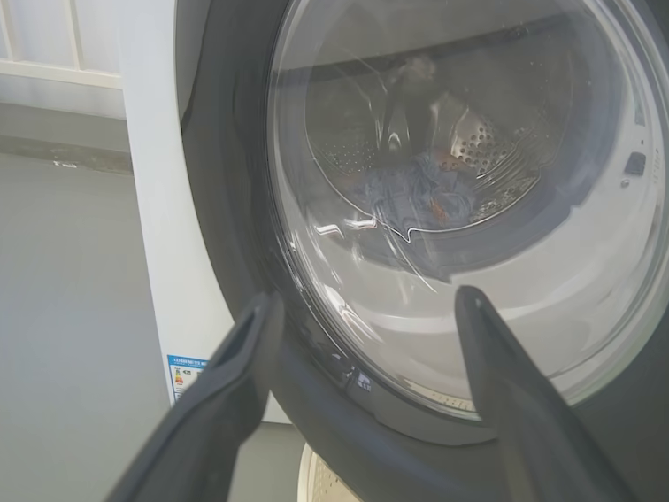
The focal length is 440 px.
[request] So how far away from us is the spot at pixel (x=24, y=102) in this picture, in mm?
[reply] Depth: 1258 millimetres.
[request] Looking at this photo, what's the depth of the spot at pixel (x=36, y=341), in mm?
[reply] The depth is 764 millimetres.
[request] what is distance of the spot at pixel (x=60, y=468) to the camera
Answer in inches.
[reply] I'd estimate 23.2 inches.
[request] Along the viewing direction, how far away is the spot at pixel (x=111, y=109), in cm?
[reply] 124.5 centimetres, roughly.
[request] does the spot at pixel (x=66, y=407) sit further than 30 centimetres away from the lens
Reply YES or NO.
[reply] YES.
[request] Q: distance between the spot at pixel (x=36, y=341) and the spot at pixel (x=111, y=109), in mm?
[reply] I get 739 millimetres.
